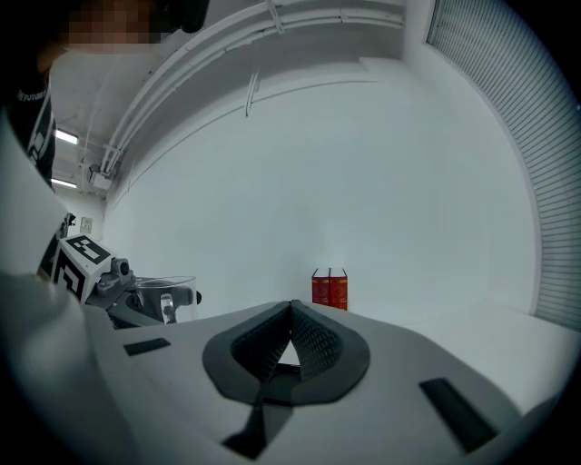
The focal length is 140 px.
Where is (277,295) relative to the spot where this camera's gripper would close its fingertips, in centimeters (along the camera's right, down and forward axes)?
(-5.4, 21.7, 45.4)

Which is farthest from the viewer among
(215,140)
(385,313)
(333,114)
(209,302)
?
(215,140)

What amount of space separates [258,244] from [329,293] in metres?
0.375

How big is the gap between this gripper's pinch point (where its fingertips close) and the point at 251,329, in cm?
4.8

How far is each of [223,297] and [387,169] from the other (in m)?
0.980

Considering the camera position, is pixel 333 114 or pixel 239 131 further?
pixel 239 131

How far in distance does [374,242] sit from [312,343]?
0.513 meters

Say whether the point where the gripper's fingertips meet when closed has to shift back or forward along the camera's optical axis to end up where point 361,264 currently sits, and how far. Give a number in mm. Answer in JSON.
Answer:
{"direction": "forward", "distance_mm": 379}

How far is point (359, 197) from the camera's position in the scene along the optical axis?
51.0cm

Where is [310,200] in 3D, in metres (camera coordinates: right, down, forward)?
(0.078, -0.138, 0.564)

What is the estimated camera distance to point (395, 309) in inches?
16.84

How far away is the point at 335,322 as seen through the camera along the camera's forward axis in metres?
0.066

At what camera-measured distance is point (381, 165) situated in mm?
492

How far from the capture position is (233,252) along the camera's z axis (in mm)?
636

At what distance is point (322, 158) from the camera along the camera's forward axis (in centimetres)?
56.7

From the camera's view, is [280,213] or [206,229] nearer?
[280,213]

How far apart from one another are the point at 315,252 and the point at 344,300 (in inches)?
9.09

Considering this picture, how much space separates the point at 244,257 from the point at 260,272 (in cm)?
10.3

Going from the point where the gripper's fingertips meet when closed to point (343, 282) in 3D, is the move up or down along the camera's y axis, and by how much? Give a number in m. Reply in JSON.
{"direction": "down", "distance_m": 0.082}

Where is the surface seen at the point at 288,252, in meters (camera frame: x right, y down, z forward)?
(-0.013, 0.079, 0.567)

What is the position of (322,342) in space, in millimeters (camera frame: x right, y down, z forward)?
(17, 58, 61)

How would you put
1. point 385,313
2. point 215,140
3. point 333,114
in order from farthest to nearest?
point 215,140, point 333,114, point 385,313

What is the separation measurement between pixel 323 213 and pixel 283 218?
0.170 m

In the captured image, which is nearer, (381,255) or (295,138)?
(381,255)

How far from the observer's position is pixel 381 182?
1.602ft

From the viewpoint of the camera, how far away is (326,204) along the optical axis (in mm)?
544

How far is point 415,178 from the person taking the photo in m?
0.445
